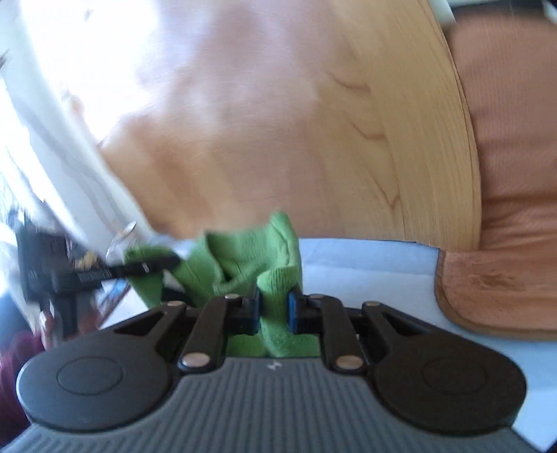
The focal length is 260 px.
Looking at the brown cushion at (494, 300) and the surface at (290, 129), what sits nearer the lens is the brown cushion at (494, 300).
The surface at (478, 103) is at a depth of 17.5 centimeters.
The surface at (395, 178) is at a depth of 29.7 centimeters.
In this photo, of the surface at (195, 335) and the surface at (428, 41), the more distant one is the surface at (428, 41).
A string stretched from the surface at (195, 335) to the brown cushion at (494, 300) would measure 27.7 centimeters.
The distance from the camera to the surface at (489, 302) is 19.2 centimeters.
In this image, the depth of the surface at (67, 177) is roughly 63.7 centimeters.
